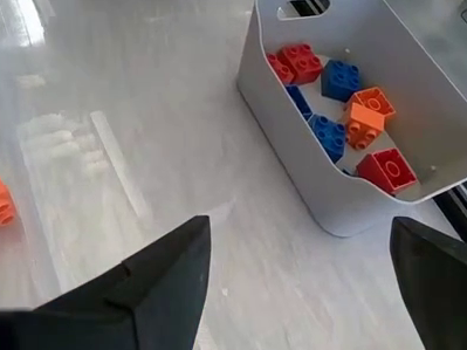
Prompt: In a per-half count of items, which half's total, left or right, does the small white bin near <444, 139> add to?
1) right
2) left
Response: 1

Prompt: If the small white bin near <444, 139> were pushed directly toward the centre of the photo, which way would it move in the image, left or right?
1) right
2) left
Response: 2

